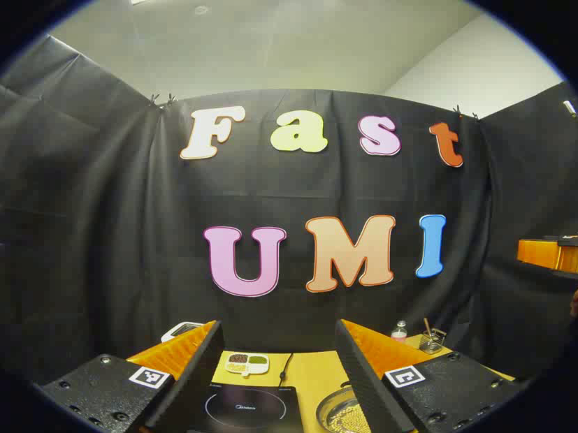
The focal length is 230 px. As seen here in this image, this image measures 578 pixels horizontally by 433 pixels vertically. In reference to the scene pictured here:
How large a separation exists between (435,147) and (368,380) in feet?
3.952

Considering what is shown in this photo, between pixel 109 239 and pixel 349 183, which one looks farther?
pixel 349 183

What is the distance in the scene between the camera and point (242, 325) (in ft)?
2.647

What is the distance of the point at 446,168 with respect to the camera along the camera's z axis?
90.7 cm

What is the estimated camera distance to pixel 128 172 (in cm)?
73.8

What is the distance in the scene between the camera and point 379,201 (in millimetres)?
873

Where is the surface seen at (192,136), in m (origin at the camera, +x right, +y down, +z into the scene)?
(-0.417, -0.402, 0.857)

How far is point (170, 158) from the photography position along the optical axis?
84.3cm

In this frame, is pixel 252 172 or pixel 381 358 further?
pixel 252 172

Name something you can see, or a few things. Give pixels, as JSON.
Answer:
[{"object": "induction cooktop", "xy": [249, 413]}]

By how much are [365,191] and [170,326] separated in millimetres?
1036

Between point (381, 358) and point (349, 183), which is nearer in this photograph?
point (381, 358)

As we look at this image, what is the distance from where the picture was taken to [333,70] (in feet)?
5.313

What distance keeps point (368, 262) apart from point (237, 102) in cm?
98.1

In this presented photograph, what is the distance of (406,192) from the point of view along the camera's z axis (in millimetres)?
883

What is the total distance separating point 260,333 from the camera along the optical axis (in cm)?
80.8

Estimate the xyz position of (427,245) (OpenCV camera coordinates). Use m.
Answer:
(0.633, 0.144, 0.873)

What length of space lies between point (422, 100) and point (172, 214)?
1.838m
